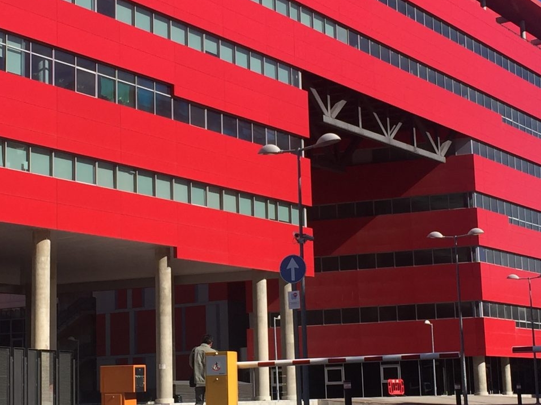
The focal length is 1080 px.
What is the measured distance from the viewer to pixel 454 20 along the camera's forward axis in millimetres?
67729

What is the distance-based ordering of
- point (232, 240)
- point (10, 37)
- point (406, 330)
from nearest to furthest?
point (10, 37) < point (232, 240) < point (406, 330)

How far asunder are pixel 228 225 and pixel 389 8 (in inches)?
776

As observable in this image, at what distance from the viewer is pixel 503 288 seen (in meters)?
69.3

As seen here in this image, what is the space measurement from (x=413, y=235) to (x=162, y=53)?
27.9 m

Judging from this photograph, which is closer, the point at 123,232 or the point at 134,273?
the point at 123,232

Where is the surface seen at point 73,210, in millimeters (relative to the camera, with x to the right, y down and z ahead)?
(-7442, 301, 40441)

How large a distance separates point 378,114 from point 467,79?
7.06 meters

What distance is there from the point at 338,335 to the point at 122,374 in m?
52.3

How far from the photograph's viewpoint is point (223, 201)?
48053 millimetres

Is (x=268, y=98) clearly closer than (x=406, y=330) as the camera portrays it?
Yes

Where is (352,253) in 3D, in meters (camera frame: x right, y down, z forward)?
(5.20, 3.28, 69.03)

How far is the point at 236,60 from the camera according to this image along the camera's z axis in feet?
161

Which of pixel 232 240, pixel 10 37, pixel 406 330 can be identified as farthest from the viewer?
pixel 406 330

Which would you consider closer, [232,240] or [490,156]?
[232,240]

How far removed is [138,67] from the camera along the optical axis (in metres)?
43.7

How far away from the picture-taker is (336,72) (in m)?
55.4

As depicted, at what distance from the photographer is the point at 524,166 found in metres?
74.9

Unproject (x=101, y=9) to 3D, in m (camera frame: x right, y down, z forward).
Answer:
(-6.72, -7.68, 42.59)

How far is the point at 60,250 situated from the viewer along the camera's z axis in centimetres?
4662

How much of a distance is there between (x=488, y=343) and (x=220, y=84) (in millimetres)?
28243

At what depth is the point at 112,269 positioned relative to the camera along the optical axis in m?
54.1

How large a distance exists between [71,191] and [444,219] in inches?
1298
